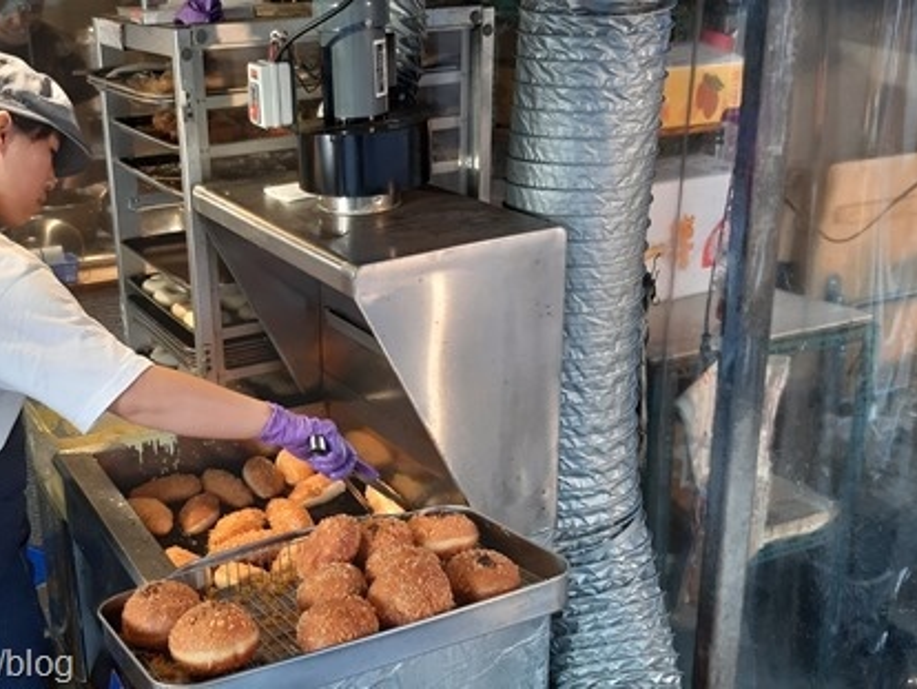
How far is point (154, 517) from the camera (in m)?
1.959
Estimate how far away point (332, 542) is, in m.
1.633
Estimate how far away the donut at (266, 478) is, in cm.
209.4
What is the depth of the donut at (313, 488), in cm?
203.9
